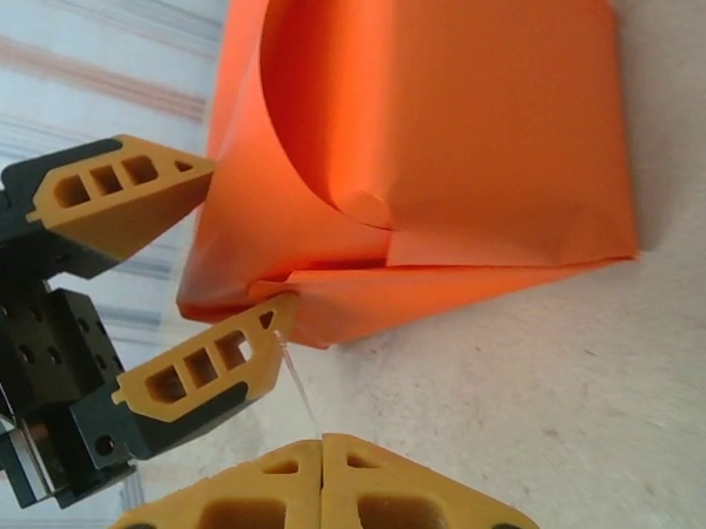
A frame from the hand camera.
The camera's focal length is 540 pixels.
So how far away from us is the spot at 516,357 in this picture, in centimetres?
15.4 cm
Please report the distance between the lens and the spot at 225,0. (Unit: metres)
0.710 m
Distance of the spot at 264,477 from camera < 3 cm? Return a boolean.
False
